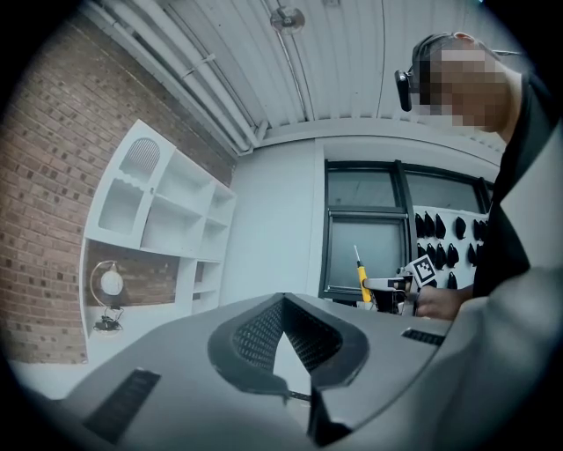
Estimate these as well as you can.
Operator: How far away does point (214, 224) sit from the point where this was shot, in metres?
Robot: About 1.172 m.
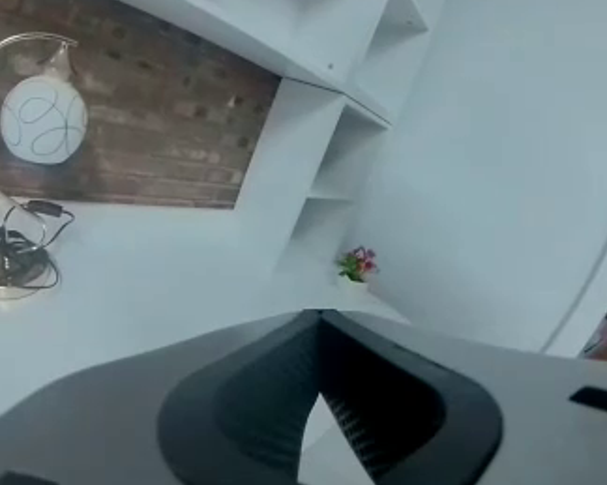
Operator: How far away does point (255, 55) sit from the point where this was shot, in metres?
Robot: About 0.513 m.
